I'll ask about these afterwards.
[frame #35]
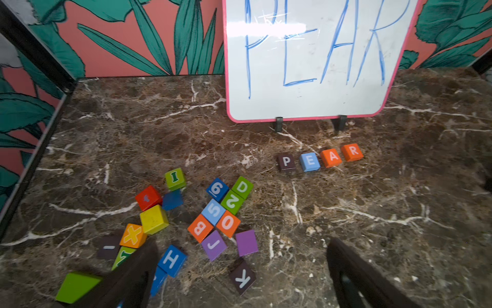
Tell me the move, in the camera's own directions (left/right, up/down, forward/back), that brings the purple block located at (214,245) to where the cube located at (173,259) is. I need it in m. Left: 0.058 metres / down: 0.014 metres / back: 0.010 metres.
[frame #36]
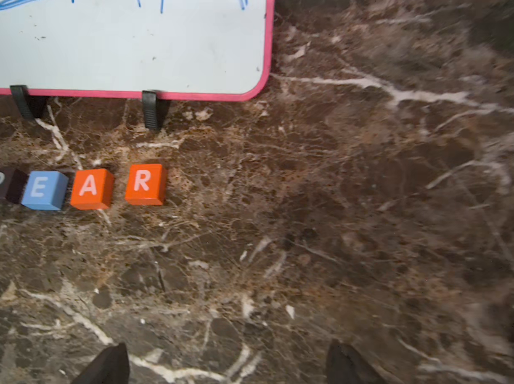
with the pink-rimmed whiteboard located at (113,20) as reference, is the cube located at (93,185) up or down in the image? Down.
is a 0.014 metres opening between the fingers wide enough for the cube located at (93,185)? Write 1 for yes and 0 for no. 0
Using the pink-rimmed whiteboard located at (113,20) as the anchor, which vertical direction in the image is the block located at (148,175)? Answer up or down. Down.
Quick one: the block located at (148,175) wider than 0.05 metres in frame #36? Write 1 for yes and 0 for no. 0
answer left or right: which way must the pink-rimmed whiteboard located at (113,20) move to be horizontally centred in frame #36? Right.
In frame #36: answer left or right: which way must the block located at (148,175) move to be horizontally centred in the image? Right.
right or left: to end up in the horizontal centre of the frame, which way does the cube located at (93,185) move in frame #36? Right.
